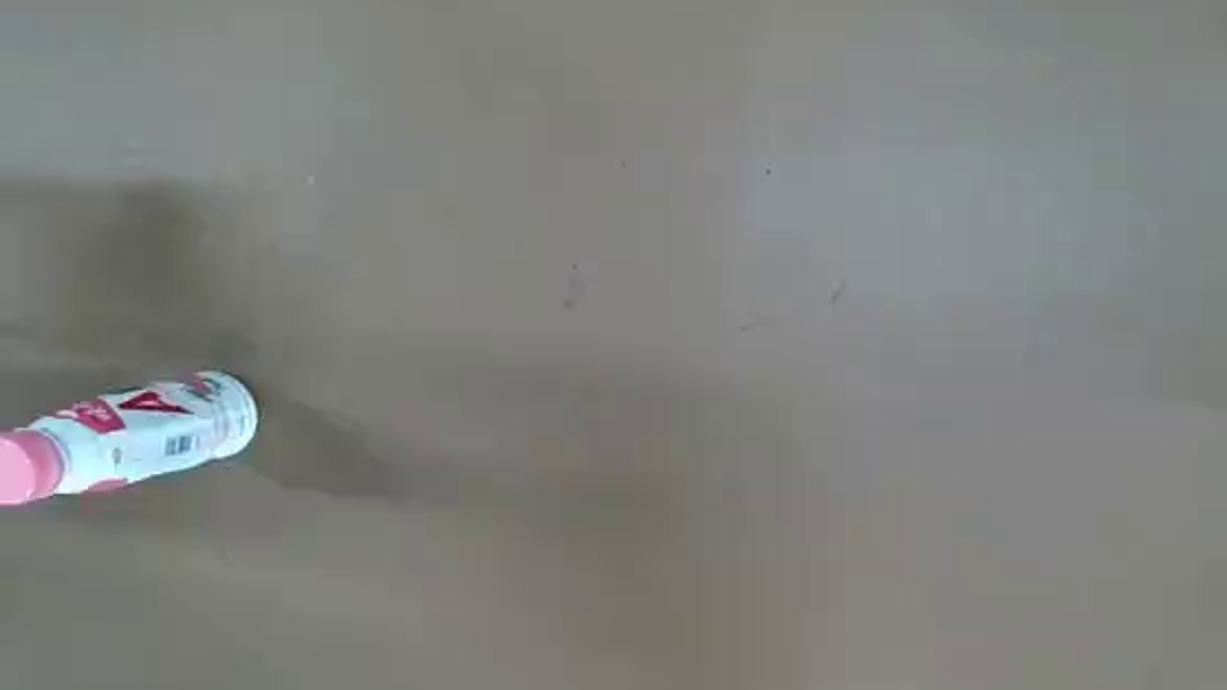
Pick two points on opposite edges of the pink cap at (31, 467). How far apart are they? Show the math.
True span ≈ 3.8 cm
Endpoints: (31, 430), (31, 499)
Span in the image = 499 - 430 = 69 px
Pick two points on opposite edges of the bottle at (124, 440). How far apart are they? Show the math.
True span ≈ 6.0 cm
Endpoints: (112, 392), (135, 482)
Span in the image = sqrt((135 - 112)^2 + (482 - 392)^2) = 93 px
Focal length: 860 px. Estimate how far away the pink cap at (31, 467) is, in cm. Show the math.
Distance = focal length * true span / span in the image = 860 * 3.8 / 69 = 47.4 cm
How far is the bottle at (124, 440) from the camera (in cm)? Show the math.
Distance = focal length * true span / span in the image = 860 * 6.0 / 93 = 55.5 cm
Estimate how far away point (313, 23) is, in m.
0.60
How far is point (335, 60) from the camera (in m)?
0.61
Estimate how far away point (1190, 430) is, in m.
0.62
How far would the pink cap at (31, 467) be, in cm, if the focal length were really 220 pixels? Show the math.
Distance = focal length * true span / span in the image = 220 * 3.8 / 69 = 12.1 cm
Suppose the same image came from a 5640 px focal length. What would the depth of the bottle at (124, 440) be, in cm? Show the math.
Distance = focal length * true span / span in the image = 5640 * 6.0 / 93 = 363.9 cm
